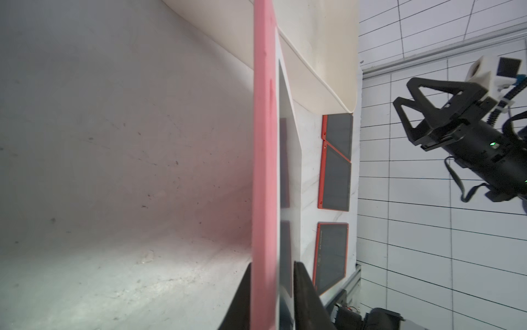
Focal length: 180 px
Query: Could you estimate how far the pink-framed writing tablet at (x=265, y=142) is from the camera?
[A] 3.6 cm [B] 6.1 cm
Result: B
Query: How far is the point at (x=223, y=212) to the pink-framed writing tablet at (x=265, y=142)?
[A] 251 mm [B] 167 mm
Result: B
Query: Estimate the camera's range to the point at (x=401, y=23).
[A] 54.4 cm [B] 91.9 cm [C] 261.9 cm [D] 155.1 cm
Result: A
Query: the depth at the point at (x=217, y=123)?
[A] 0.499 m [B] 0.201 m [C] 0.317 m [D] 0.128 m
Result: B
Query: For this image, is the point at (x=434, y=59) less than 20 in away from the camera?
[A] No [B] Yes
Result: A
